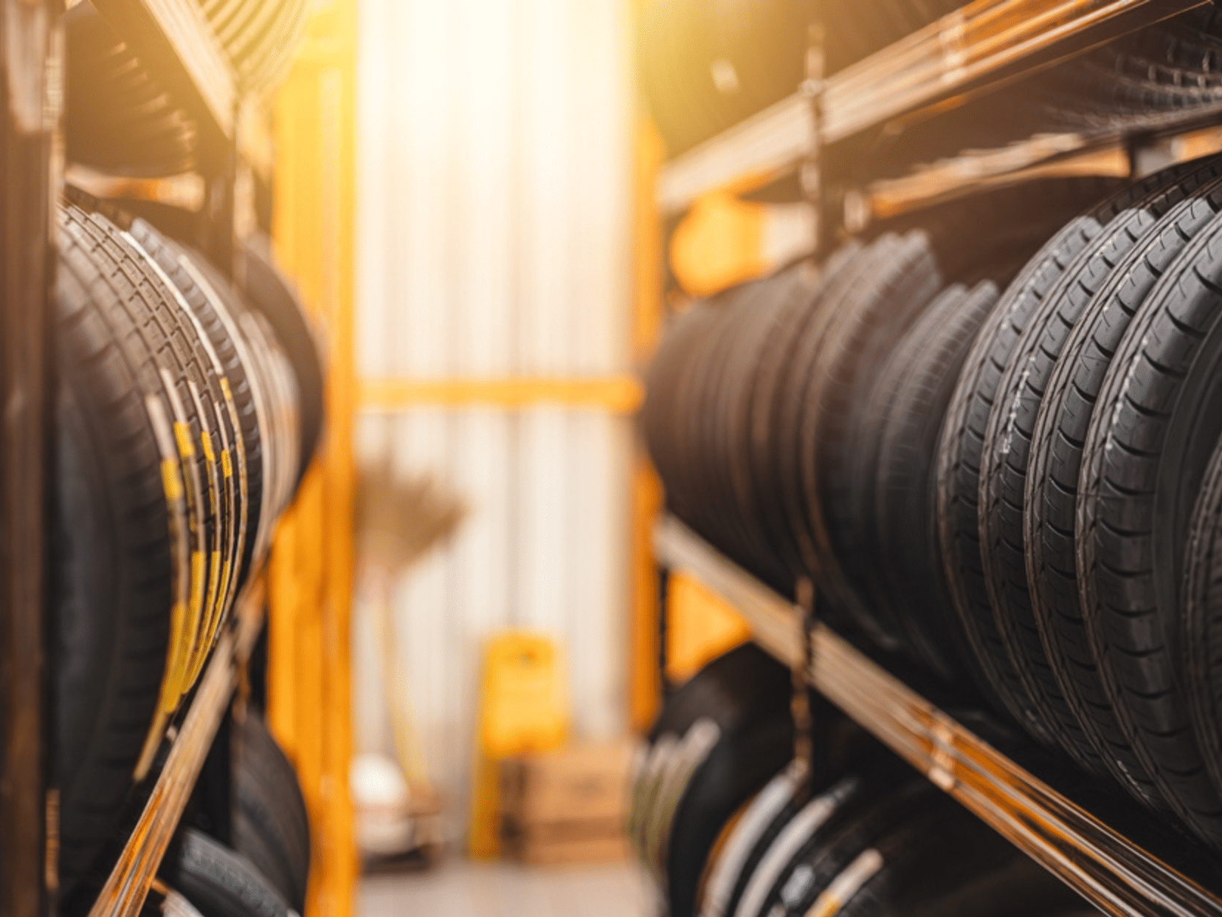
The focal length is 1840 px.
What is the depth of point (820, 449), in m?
2.103
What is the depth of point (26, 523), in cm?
159.7
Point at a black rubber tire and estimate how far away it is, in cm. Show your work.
Pixel: (1070, 443)
Edges: (1111, 774), (1217, 177)
Span in the image = √((1217 - 1111)² + (774 - 177)²) = 606 px
Actual span ≈ 58.0 cm
Distance = focal length · actual span / span in the image = 1840 · 58.0 / 606 = 176.1 cm
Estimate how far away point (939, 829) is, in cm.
214.2
